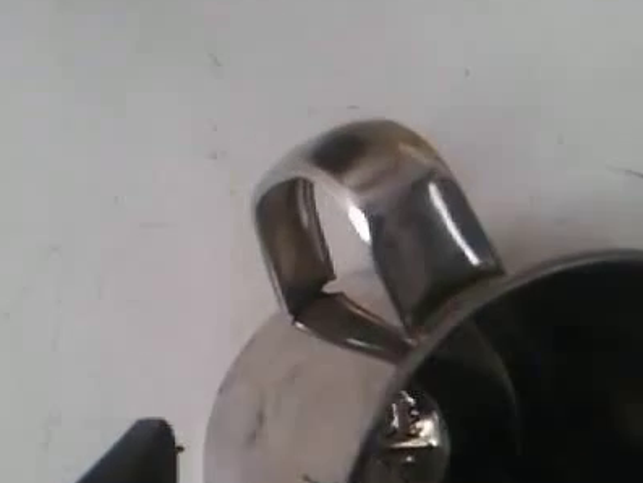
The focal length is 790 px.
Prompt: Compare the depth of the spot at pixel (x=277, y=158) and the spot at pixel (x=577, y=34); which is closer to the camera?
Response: The spot at pixel (x=277, y=158).

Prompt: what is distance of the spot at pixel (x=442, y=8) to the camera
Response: 7.4 inches.

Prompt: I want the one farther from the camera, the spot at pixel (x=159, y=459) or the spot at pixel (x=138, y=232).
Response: The spot at pixel (x=138, y=232).

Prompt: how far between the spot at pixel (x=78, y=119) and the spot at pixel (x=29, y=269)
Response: 1.2 inches.

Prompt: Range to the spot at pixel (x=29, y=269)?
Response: 5.9 inches.

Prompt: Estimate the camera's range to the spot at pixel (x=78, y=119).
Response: 6.1 inches.

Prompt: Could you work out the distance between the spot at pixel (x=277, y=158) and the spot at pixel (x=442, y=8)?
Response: 2.2 inches.

